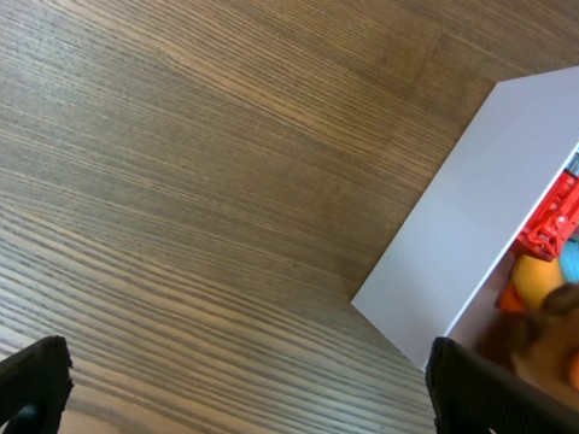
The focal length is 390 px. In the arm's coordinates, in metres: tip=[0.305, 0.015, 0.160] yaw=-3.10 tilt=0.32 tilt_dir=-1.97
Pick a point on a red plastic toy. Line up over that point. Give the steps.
Red plastic toy: at (554, 222)
Where the gripper would land: (212, 226)
Offset right in the image ≈ 0.193 m
Offset up in the image ≈ 0.012 m
Image right, in the arm's axes = (cos(yaw), sin(yaw)) = (cos(-3.10), sin(-3.10)) = (-0.999, -0.042)
Image up, in the arm's axes = (-sin(yaw), cos(yaw)) = (0.042, -0.999)
Move = offset right * image right + offset up * image up = 0.193 * (-0.999, -0.042) + 0.012 * (0.042, -0.999) = (-0.192, -0.020) m
New position = tip + move = (0.305, 0.015) + (-0.192, -0.020) = (0.113, -0.005) m
Length of the move = sqrt((-0.192)^2 + (-0.020)^2) = 0.193 m
Already lined up (within 0.02 m)? 0.193 >= 0.02, so no
